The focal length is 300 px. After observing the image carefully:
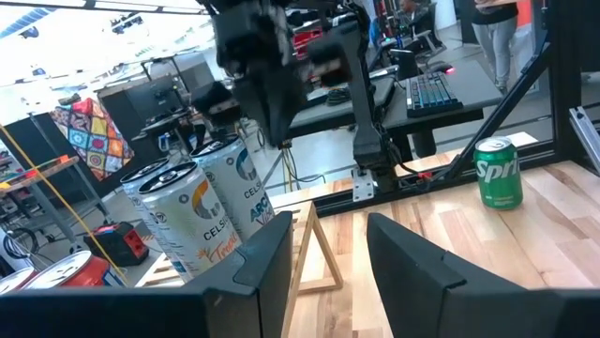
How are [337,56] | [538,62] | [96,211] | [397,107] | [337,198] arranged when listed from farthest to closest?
[96,211]
[397,107]
[337,198]
[538,62]
[337,56]

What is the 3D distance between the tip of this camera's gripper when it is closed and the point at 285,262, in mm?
29

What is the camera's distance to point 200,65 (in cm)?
488.8

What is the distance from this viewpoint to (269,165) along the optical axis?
12.061 ft

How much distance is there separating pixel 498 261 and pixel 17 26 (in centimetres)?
576.2

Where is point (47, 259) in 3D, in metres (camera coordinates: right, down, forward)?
(-2.626, 0.901, 3.088)

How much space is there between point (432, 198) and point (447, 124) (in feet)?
1.252

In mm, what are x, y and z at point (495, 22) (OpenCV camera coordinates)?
(1879, -1458, 2929)

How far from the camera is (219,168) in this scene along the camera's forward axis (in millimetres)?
294

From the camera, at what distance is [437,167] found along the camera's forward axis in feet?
2.390

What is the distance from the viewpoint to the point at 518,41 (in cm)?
284.6

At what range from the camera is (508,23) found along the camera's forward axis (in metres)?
2.887

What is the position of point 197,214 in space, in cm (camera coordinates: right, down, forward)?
(-8.9, 3.6, 25.6)

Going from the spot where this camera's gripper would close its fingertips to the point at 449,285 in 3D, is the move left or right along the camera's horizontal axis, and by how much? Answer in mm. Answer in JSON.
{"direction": "right", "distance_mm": 18}

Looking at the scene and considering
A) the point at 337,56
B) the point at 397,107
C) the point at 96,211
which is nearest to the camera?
the point at 337,56

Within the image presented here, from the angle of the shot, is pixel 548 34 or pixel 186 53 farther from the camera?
pixel 186 53

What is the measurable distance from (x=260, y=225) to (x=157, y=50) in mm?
5273

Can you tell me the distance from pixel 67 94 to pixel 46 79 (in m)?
0.293

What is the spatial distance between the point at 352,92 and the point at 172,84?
4.259 meters

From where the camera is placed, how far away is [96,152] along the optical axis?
427.8 centimetres

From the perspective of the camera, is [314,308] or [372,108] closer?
[314,308]

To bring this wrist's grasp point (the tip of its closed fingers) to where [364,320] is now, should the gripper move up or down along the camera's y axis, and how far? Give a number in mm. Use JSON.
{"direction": "down", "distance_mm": 201}

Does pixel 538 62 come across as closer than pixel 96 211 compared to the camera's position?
Yes

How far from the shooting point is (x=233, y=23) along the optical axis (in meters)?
0.293

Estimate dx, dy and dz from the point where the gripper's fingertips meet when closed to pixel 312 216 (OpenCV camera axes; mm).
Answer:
(5, 49, 353)

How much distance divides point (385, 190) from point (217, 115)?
46.6 cm

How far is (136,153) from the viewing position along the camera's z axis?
4.401 meters
